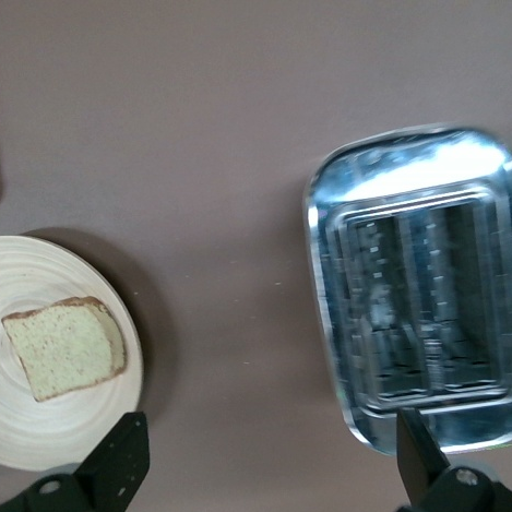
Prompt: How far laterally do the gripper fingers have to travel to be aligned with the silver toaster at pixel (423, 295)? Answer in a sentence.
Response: Taken left-right from the claw, the silver toaster is located 10.3 cm right.

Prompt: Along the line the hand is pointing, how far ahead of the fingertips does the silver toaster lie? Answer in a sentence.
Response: The forward offset of the silver toaster from the gripper's fingertips along the tool axis is 15.1 cm.

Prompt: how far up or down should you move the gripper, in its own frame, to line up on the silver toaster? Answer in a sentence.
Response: In the gripper frame, the silver toaster's up/down displacement from the approach line is 1.9 cm up.

